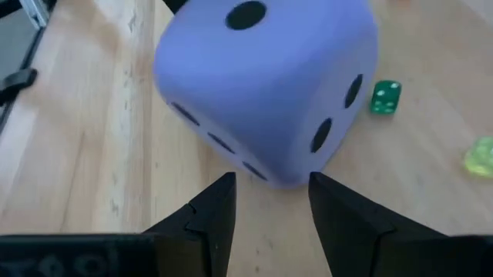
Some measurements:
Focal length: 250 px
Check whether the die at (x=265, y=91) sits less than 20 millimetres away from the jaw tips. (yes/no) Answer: No.
